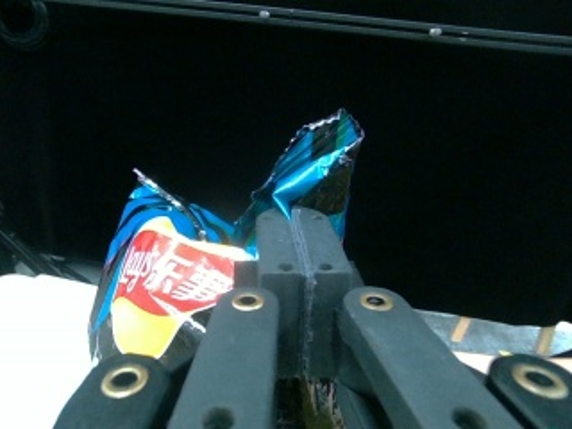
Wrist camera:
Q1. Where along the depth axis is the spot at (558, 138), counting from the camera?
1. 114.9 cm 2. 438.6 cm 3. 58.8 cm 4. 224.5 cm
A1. 1.

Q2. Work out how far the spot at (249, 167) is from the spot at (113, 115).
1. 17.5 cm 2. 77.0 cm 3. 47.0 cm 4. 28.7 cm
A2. 3.

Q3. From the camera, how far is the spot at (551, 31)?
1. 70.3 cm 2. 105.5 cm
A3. 2.

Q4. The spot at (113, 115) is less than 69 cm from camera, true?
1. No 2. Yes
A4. 1.

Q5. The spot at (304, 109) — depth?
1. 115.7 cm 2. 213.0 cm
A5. 1.

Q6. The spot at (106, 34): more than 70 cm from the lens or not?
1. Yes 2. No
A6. 1.

